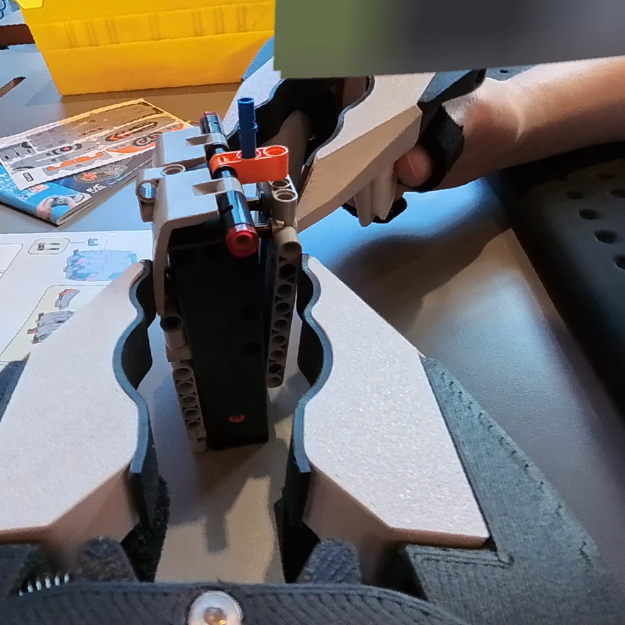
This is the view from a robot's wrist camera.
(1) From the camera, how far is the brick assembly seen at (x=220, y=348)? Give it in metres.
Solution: roughly 0.143 metres
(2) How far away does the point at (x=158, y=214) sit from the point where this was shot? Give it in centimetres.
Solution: roughly 12.0 centimetres
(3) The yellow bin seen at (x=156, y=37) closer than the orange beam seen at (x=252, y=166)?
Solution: nope
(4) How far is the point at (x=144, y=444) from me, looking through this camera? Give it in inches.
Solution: roughly 2.8 inches
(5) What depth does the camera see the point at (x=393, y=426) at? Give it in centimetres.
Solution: roughly 8.2 centimetres
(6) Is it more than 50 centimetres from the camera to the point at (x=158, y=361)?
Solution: nope
